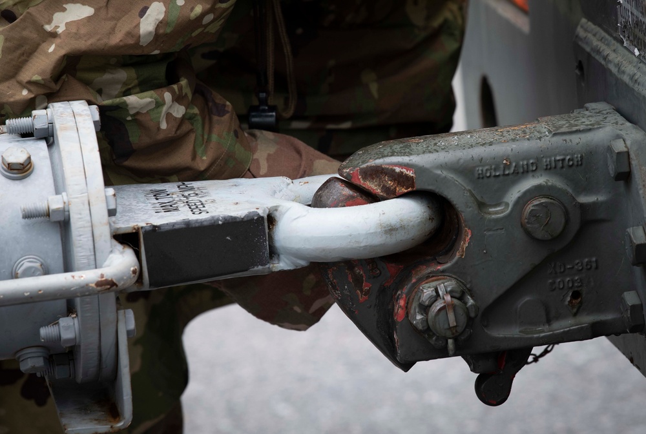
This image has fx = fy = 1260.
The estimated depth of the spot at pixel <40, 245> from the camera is 887mm.
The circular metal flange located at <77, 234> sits 865mm from the camera.
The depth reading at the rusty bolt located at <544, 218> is 948mm.
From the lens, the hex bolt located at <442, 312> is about 944mm away.
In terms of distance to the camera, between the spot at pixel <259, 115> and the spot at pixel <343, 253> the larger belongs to the spot at pixel <259, 115>.
